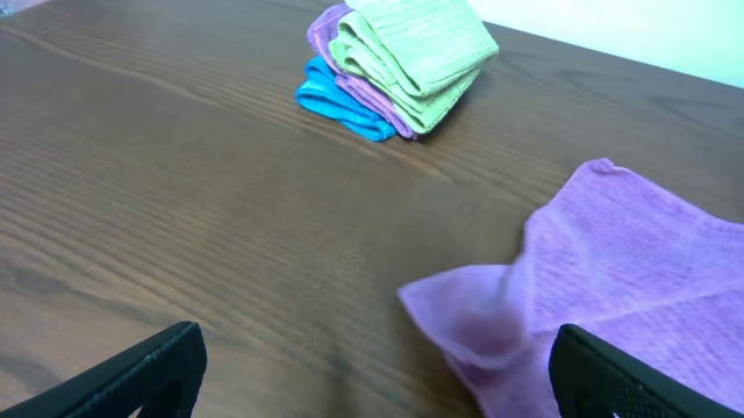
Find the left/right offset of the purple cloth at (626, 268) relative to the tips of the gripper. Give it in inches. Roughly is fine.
right by 7

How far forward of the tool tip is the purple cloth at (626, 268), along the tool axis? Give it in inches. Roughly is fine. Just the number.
6

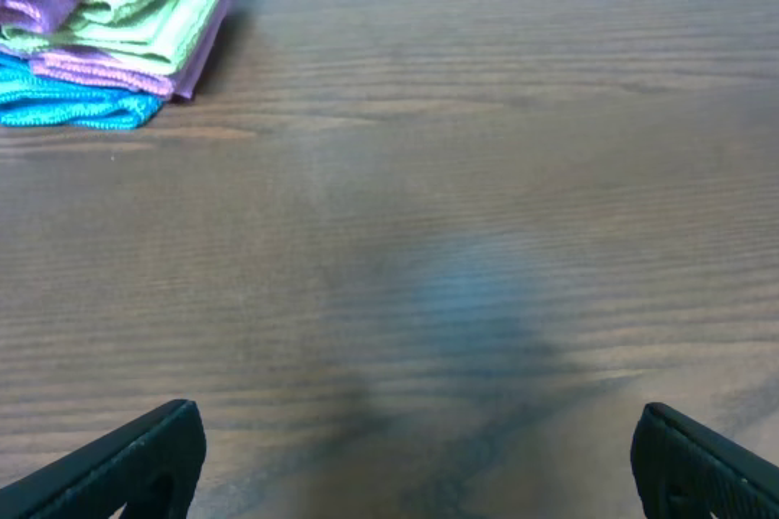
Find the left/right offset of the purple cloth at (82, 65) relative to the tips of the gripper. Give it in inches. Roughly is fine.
left by 8

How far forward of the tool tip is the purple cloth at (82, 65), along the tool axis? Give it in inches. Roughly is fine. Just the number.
9

